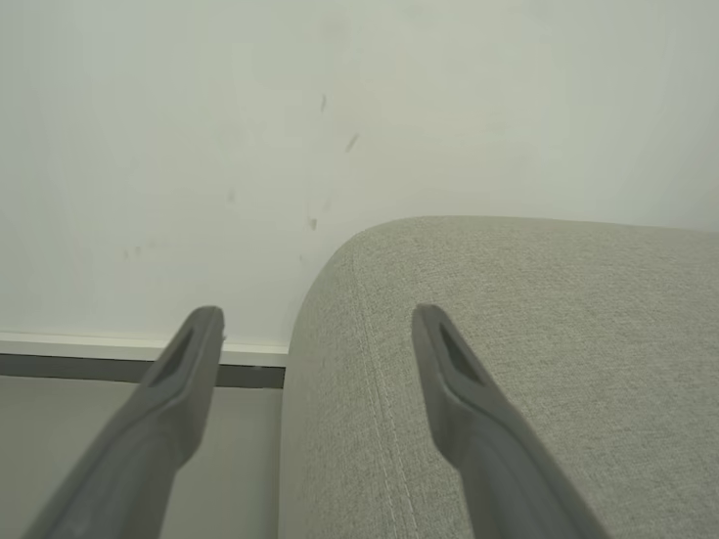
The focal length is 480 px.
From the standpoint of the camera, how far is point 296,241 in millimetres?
526

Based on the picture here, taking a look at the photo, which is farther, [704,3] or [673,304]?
[704,3]

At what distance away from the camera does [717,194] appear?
546 mm

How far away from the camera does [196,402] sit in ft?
0.28

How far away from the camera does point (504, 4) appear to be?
0.44m

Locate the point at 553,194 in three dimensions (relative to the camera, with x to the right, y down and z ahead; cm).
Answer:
(21.0, -8.1, 52.9)

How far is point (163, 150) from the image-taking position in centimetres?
46.4

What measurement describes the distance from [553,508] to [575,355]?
0.591ft

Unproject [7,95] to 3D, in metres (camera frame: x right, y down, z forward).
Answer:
(-0.326, -0.162, 0.424)

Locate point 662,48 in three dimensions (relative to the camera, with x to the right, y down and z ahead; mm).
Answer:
(287, -209, 467)

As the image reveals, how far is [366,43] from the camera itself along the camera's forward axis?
440mm

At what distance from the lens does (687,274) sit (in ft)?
0.99

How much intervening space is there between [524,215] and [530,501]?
50.9 cm

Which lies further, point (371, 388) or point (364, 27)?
point (364, 27)

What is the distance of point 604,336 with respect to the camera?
9.37 inches

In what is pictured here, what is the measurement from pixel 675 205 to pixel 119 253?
0.62 meters

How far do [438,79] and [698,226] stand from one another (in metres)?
0.36

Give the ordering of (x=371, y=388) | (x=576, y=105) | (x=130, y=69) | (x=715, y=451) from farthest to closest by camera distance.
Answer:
(x=576, y=105) > (x=130, y=69) > (x=371, y=388) > (x=715, y=451)

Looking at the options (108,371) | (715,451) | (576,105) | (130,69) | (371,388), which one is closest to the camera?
(715,451)

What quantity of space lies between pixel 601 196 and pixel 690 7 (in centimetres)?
18.5

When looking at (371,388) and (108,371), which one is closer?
(371,388)

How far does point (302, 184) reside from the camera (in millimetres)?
496
